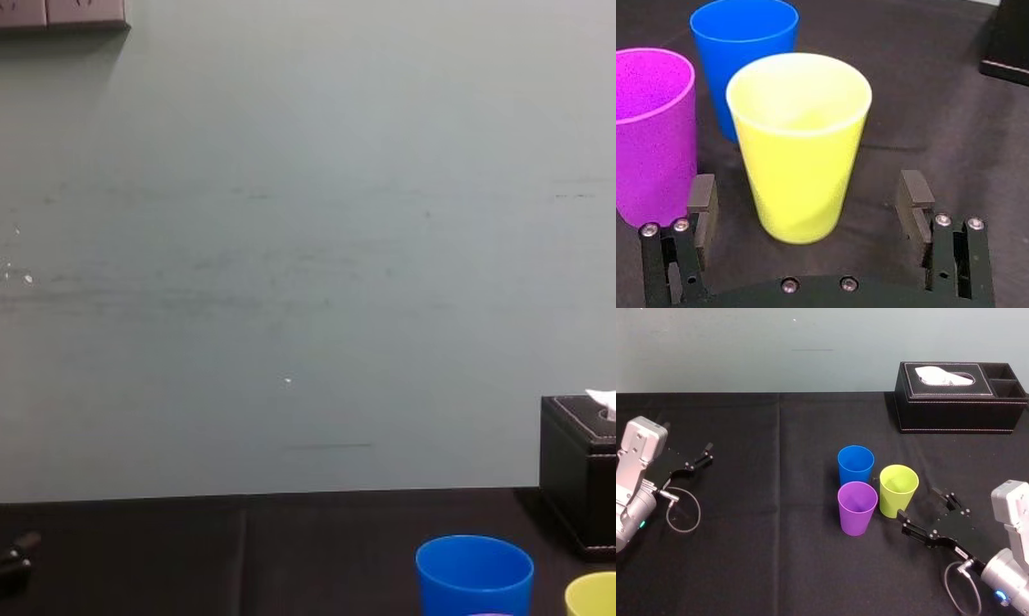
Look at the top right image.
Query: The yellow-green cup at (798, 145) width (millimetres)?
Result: About 53 millimetres.
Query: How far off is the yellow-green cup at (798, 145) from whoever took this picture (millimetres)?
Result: It's 167 millimetres away.
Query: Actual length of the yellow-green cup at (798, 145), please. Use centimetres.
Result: Somewhere around 9.1 centimetres.
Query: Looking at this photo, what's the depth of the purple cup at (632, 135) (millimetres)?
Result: Looks like 182 millimetres.
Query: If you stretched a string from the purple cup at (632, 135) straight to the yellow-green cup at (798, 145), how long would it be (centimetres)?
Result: 7.0 centimetres or so.
